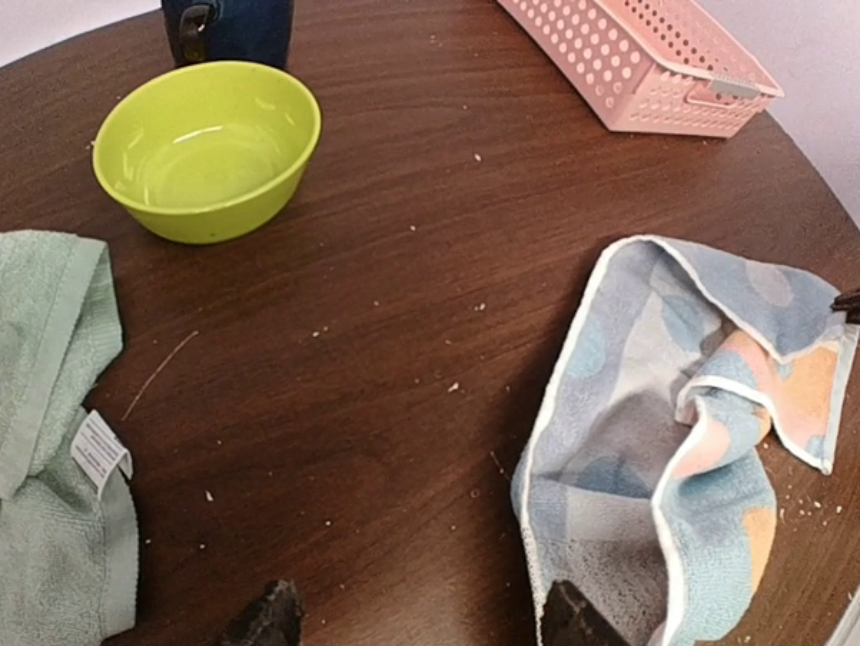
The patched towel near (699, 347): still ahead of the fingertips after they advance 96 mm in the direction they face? yes
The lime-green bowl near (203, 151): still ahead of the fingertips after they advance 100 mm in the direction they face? yes
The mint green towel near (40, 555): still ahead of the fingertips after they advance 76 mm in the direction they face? no
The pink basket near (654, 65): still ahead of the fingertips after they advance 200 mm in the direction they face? yes
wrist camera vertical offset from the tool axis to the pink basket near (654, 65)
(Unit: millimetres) About 164 mm up.
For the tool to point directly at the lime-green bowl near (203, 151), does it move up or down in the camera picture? Up, toward the lime-green bowl near (203, 151).
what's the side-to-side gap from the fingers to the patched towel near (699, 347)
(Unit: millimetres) Best guess: 173 mm to the right.
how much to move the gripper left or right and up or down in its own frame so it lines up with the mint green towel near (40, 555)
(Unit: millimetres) Move the gripper 153 mm to the left and 46 mm down.
